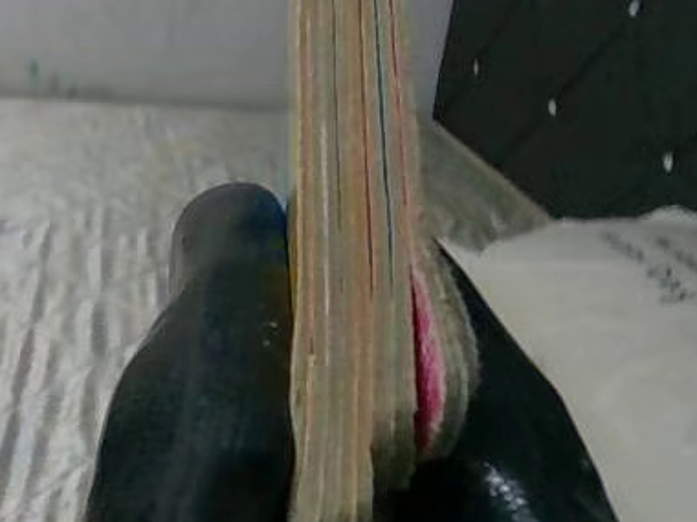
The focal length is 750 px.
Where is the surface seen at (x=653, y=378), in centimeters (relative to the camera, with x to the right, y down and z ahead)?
(25.2, 9.6, 67.1)

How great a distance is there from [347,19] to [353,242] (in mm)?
28

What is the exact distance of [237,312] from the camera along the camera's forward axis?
2.71 inches

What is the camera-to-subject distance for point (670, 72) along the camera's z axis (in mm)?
1019

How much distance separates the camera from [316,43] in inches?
3.16

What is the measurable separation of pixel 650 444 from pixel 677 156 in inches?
20.12

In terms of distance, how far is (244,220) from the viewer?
0.085 m

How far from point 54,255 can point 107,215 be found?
14.0cm

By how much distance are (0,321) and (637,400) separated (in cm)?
62.5

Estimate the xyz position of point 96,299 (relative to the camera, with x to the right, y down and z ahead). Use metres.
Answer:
(-0.294, 0.045, 0.848)

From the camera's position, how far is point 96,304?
838 millimetres

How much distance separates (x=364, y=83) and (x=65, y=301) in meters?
0.827

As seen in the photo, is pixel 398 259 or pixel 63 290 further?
pixel 63 290

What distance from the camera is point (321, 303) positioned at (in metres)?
0.066

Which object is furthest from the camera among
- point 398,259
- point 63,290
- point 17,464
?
point 63,290

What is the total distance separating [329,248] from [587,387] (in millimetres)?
670

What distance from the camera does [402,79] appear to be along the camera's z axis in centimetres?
7.8

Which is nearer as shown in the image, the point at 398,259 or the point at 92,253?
the point at 398,259

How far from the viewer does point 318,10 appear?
8.2cm

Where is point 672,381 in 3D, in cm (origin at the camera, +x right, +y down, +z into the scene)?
(26.3, 9.7, 66.1)

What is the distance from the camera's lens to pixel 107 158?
1210mm

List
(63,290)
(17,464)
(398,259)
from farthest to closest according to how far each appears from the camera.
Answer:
(63,290) > (17,464) > (398,259)
